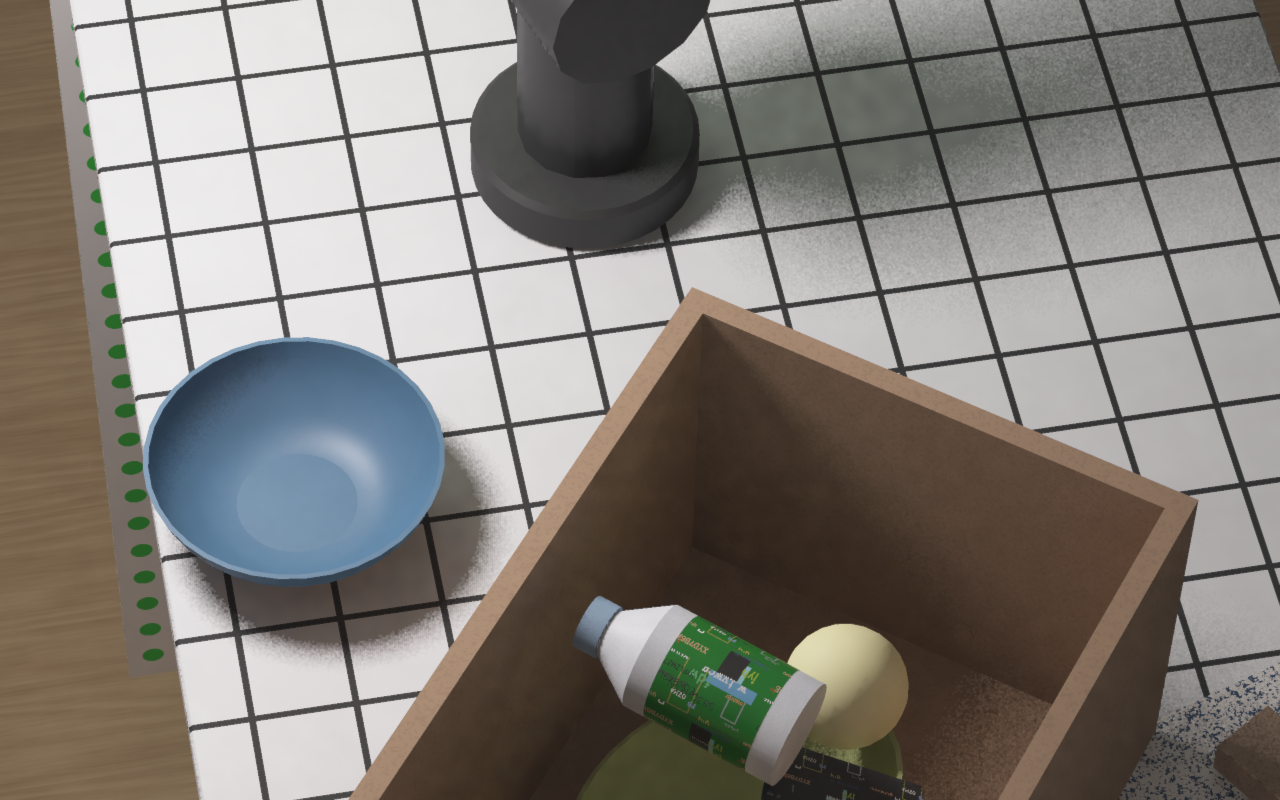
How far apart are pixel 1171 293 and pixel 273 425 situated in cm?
54.6

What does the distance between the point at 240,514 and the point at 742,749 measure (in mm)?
435

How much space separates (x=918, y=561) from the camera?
2.693 meters

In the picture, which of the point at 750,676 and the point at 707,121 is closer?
the point at 750,676

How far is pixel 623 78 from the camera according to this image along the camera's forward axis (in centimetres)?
282.9

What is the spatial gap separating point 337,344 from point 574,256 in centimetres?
18.2

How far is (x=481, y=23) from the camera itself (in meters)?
3.042

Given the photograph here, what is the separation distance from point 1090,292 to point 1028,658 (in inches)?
11.85

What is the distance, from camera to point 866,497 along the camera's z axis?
267.2 centimetres

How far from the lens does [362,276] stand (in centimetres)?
291.7

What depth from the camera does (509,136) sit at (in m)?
2.940

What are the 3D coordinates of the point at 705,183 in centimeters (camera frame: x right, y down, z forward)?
(4.0, -13.2, 296.6)

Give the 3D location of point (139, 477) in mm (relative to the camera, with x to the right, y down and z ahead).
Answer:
(-368, 57, 3567)

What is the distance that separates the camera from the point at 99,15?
3040mm

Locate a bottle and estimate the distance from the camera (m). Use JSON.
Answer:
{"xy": [704, 684], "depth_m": 2.493}

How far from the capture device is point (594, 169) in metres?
2.916

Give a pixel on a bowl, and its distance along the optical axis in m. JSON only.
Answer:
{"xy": [294, 460], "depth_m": 2.828}

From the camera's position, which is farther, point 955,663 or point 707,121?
point 707,121

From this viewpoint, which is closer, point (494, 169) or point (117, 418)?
point (494, 169)
